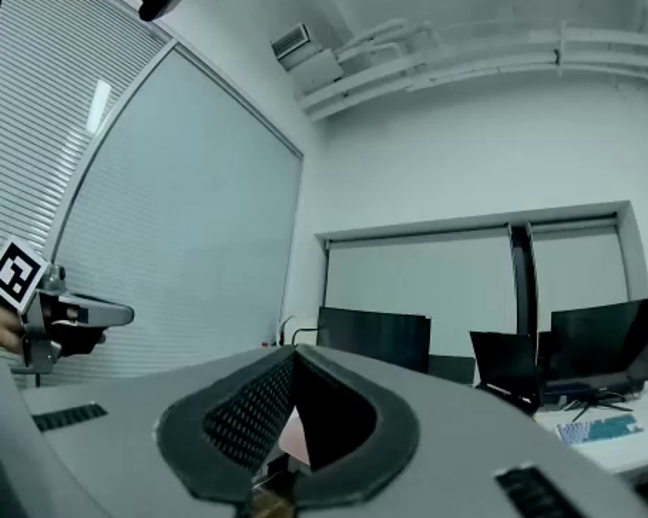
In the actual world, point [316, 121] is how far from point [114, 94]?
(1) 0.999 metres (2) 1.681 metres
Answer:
(2) 1.681 metres
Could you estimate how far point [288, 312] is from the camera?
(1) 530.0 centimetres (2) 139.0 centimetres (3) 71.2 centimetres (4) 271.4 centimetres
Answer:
(2) 139.0 centimetres
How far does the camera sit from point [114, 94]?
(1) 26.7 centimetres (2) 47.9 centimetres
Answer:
(2) 47.9 centimetres
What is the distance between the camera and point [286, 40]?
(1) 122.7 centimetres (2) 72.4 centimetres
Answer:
(1) 122.7 centimetres
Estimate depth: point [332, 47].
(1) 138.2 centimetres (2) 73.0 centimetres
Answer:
(1) 138.2 centimetres
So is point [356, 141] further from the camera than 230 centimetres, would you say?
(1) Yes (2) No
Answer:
(2) No
